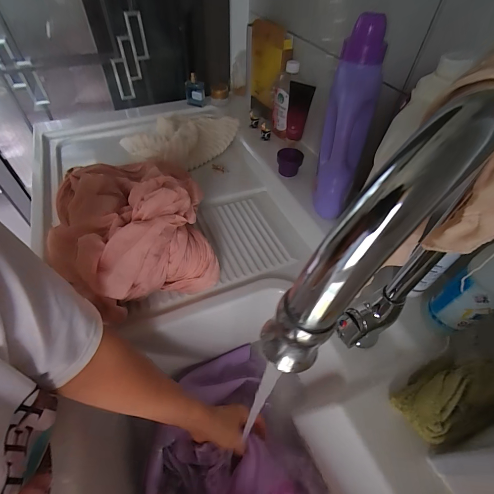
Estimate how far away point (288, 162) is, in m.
0.624
